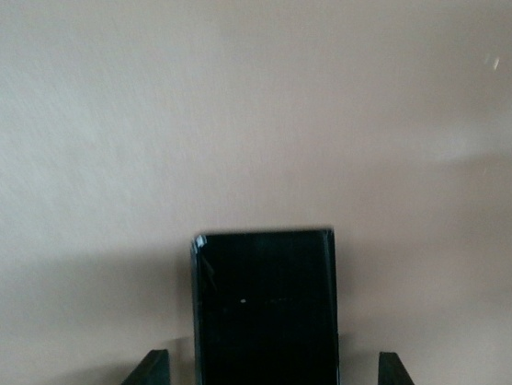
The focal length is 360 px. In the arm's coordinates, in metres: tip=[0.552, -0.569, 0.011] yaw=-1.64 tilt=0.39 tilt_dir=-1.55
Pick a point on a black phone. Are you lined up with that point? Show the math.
Black phone: pixel (267, 332)
Where the gripper would land: (274, 360)
Offset right in the image ≈ -0.004 m
Offset up in the image ≈ 0.016 m
Image right, in the arm's axes = (cos(yaw), sin(yaw)) = (cos(-1.64), sin(-1.64)) = (-0.069, -0.998)
Image up, in the arm's axes = (-sin(yaw), cos(yaw)) = (0.998, -0.069)
Move = offset right × image right + offset up × image up = -0.004 × (-0.069, -0.998) + 0.016 × (0.998, -0.069) = (0.016, 0.003) m
New position = tip + move = (0.552, -0.569) + (0.016, 0.003) = (0.568, -0.566) m
Length of the move = √(0.016² + 0.003²) = 0.016 m
Lined up (within 0.02 m)? 0.016 < 0.02, so yes
